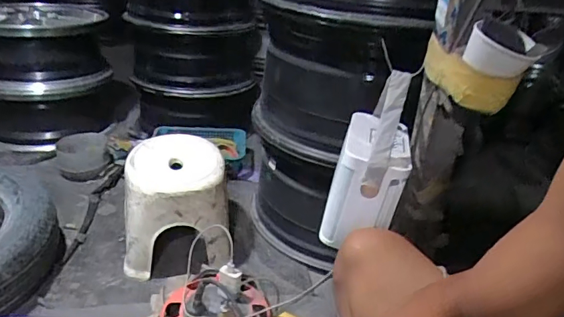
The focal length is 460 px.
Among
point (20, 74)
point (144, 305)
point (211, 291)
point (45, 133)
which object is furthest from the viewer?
point (45, 133)

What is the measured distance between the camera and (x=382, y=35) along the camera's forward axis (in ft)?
2.45

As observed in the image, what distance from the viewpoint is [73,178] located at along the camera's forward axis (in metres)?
1.27

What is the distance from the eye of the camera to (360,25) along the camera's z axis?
74.6cm

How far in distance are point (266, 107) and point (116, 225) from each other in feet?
1.62

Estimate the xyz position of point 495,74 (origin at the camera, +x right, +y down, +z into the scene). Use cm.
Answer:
(25.0, -9.8, 53.6)

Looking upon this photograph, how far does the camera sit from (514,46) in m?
0.54

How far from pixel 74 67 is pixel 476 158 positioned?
108.9 centimetres

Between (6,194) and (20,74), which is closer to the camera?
(6,194)

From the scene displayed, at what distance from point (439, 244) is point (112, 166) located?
37.15 inches

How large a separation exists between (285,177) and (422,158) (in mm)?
414

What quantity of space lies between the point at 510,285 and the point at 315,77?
1.968 ft

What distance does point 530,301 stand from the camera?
0.33 meters

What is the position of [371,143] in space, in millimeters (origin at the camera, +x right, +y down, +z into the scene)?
(134, -23, 684)

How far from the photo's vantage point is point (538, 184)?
727 millimetres

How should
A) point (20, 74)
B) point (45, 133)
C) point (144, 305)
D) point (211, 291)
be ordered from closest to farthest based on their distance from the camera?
point (211, 291) → point (144, 305) → point (20, 74) → point (45, 133)

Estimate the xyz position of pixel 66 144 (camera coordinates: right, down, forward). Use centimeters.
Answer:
(-61.1, -4.1, 129.8)

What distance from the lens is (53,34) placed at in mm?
1174

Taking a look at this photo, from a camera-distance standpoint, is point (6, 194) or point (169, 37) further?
point (169, 37)

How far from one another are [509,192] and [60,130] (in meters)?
1.21

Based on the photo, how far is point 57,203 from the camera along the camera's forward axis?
1.20m

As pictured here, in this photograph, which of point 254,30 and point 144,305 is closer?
point 144,305

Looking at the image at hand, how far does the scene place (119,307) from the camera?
0.95 m
